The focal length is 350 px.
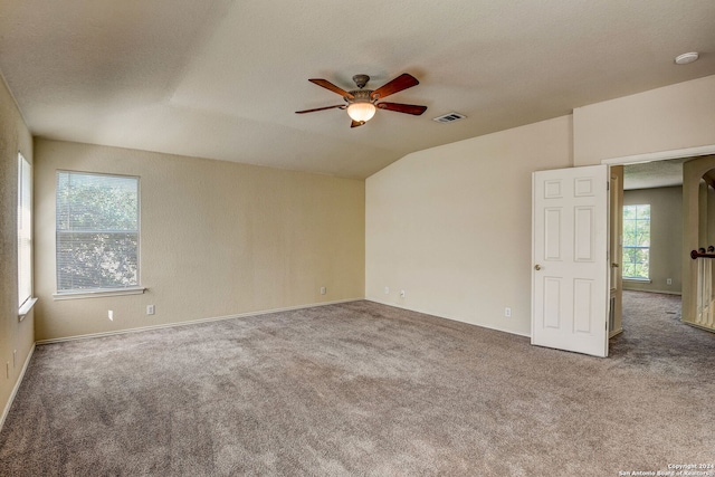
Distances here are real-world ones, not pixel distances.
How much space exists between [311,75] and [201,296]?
363cm

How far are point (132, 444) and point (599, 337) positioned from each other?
423 centimetres

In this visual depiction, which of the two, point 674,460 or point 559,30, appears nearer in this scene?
point 674,460

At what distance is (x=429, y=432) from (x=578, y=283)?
2.62 meters

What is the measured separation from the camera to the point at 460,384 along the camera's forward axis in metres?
3.04

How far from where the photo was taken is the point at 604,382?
3072 mm

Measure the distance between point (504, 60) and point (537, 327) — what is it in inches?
115

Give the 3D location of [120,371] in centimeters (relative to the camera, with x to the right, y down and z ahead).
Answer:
(-224, 125, 333)

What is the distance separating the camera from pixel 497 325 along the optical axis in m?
4.86

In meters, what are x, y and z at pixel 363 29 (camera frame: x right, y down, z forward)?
(0.04, -1.43, 2.42)

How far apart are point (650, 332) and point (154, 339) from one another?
640 centimetres

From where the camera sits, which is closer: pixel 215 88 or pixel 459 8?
pixel 459 8

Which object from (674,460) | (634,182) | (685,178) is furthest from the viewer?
(634,182)

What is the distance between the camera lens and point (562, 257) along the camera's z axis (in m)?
3.97

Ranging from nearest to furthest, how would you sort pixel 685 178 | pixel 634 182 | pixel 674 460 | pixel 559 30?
pixel 674 460, pixel 559 30, pixel 685 178, pixel 634 182

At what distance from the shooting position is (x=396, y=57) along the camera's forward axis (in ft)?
9.20

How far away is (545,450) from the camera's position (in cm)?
211

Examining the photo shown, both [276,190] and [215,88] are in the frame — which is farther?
[276,190]

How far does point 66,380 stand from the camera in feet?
10.2

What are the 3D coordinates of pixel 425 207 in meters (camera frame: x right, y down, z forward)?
(1.12, -0.52, 5.86)

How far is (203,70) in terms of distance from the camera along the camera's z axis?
2996mm

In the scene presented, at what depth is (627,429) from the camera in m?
2.34

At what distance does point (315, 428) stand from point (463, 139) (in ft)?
14.2
